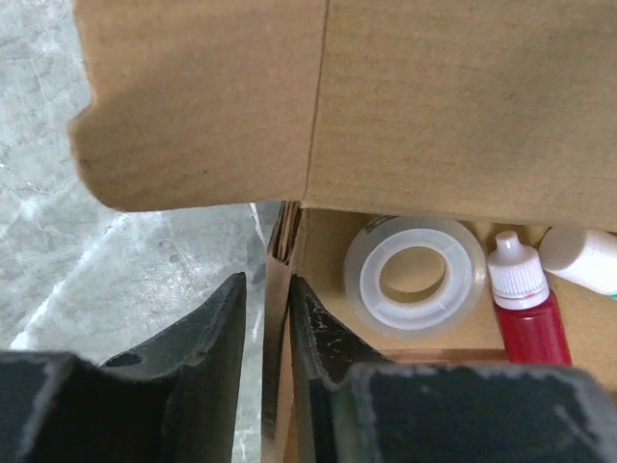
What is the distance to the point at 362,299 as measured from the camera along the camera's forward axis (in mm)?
152

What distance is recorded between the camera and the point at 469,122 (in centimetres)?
8.5

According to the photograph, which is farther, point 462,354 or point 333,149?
point 462,354

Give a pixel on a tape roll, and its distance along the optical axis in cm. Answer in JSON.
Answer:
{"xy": [409, 275], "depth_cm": 15.5}

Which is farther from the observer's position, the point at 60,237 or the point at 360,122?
the point at 60,237

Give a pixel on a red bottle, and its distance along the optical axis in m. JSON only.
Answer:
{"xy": [529, 310], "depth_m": 0.144}

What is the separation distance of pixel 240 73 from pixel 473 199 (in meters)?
0.058

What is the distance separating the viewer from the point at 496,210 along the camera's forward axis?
9.6cm

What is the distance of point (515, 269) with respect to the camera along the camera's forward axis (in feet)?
0.462

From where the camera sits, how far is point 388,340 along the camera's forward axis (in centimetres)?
16.8

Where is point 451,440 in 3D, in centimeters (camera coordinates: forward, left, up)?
(3.1, -1.0, -1.5)

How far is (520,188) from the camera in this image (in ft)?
0.305

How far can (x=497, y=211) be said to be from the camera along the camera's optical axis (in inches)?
3.79

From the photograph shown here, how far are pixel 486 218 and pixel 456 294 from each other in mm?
60

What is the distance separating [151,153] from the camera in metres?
0.063

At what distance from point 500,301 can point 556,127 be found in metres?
0.078

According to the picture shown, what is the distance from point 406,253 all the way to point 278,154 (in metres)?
0.083

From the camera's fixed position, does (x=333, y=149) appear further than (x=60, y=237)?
No

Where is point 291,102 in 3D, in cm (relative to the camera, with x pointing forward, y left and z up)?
(7.8, 0.3, 2.4)
